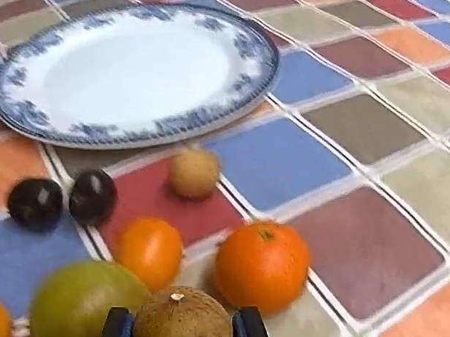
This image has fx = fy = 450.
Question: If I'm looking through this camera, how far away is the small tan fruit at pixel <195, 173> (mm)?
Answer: 223 millimeters

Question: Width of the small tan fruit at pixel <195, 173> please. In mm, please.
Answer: 28 millimeters

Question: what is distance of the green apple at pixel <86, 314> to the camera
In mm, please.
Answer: 143 millimeters

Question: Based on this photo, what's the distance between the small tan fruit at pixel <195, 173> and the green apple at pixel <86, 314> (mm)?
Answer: 103 millimeters

